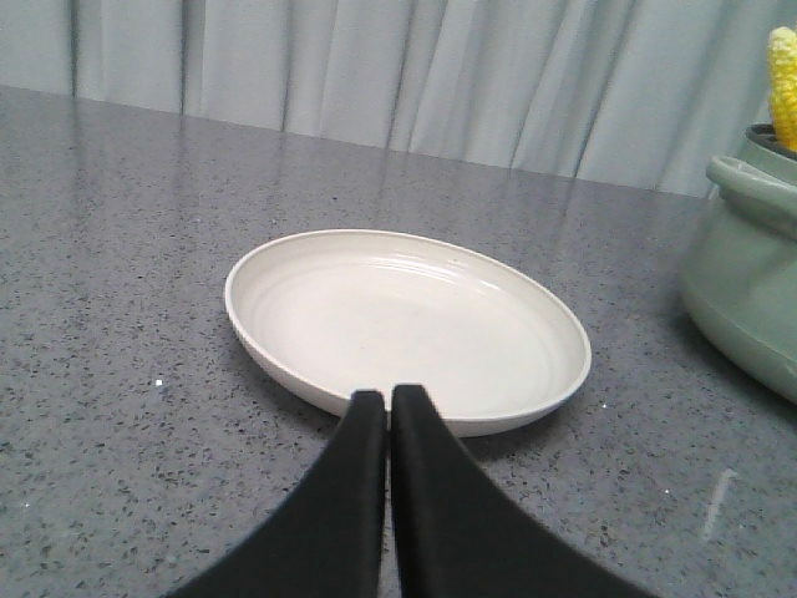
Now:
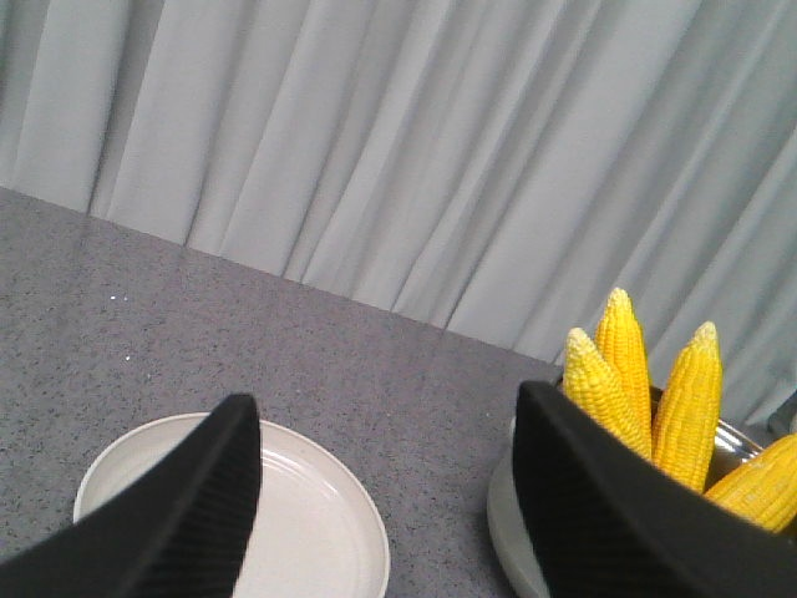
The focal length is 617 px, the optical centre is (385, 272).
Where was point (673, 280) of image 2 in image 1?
out of view
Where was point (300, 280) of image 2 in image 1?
[407, 149]
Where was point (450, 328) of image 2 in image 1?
[579, 176]
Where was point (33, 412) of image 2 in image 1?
[164, 250]
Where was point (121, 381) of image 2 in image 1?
[247, 226]
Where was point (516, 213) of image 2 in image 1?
[641, 21]
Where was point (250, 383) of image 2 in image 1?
[380, 223]
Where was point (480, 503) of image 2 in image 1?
[667, 307]
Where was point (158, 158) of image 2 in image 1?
[239, 37]
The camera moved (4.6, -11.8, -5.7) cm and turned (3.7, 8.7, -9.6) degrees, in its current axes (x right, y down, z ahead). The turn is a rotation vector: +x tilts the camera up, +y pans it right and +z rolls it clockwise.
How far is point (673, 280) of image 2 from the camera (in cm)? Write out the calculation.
Same point in image 1: out of view, so can't triangulate
Depth ≈ 89.8 cm
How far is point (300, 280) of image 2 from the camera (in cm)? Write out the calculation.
Same point in image 1: (407, 149)
Lens distortion: small
With the camera's turn undone = (407, 149) rotated by (-3.7, -8.7, 9.6) degrees = (330, 187)
Shift in y = 187 − 280 = -93 px
Pixels from centre = 187 − 272 = -85 px
Depth = (focal length × move down − pixels from centre × move ahead) / shift = (617 × (-11.8) − (-85) × (-5.7)) / (-93) = (-7280.6 − 484.5) / (-93) = -7765.1 / (-93) = 83.5 cm
